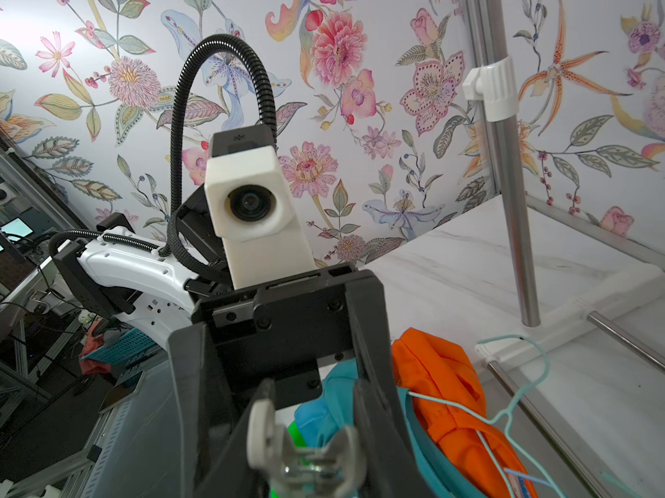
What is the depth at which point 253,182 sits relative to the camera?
0.350 feet

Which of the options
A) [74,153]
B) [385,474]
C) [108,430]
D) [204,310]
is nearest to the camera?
[385,474]

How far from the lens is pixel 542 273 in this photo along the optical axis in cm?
55.8

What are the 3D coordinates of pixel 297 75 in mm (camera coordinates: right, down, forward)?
(-81, -367, 616)

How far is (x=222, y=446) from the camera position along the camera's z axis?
11.9 centimetres

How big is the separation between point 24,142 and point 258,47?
0.56 meters

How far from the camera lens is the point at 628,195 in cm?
52.5

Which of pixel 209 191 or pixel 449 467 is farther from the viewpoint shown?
pixel 449 467

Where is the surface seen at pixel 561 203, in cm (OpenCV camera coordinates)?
(51.9, -9.8, 67.1)

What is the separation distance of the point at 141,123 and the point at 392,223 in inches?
27.18

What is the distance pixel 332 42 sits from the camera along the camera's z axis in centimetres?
59.9

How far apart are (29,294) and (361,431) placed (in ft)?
3.31

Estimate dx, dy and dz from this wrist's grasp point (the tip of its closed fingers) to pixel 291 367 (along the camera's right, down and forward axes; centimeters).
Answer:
(-1.7, 1.5, 6.1)

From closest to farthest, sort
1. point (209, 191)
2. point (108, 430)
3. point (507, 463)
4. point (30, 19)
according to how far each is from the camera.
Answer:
point (209, 191) → point (507, 463) → point (30, 19) → point (108, 430)

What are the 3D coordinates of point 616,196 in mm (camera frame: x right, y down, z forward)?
(517, -91, 546)

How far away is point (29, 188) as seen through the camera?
579 millimetres

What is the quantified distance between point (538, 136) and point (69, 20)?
1.00 meters

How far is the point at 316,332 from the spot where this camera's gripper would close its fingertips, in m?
0.05

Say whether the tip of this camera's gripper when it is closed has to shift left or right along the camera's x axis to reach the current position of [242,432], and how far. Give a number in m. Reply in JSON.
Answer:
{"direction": "left", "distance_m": 0.017}

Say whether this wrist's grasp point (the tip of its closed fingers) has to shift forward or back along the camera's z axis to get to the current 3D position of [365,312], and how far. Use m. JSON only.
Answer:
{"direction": "forward", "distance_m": 0.035}

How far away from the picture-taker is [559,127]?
58.9 cm

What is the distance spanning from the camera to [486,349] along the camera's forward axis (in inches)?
18.11

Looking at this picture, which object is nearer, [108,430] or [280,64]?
[280,64]

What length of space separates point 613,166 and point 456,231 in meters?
0.30

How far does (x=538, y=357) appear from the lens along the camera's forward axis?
456 mm

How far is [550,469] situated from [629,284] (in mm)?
271

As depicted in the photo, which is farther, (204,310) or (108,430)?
(108,430)
